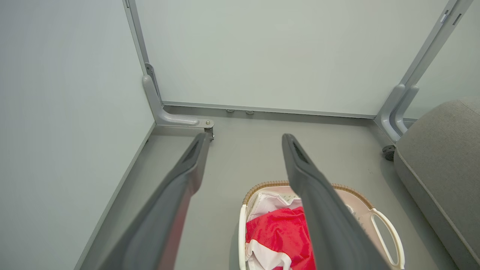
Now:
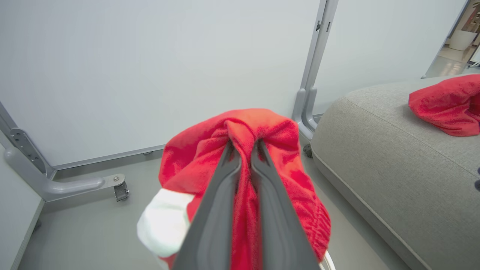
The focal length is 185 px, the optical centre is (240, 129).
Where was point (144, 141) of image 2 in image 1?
[233, 99]
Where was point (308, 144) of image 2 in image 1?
[390, 146]
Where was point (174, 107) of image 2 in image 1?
[267, 74]
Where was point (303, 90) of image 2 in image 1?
[402, 86]
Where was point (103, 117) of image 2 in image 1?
[209, 69]
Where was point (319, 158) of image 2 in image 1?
[404, 161]
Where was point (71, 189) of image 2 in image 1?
[175, 120]
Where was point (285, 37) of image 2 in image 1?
[403, 22]
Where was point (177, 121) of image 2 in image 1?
[266, 88]
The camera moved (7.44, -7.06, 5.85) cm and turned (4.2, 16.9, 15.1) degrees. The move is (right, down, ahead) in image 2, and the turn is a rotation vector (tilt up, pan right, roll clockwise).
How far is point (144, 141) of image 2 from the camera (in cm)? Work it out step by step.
Match in image 1: (233, 99)
Lens distortion: small
Without the rotation = (233, 99) rotated by (-4.2, -16.9, -15.1) degrees = (171, 122)
Disparity in x = 171 - 144 = 27 px
Pixels from centre = 171 - 240 = -69 px
Depth = (focal length * move right - pixels from centre * move ahead) / disparity = (185 * 7.44 - (-69) * 5.85) / 27 = (1376.4 - (-403.65)) / 27 = 1780.05 / 27 = 65.9 cm
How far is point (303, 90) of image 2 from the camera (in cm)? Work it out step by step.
Match in image 1: (402, 86)
Lens distortion: too large to triangulate
Estimated depth: about 79.6 cm
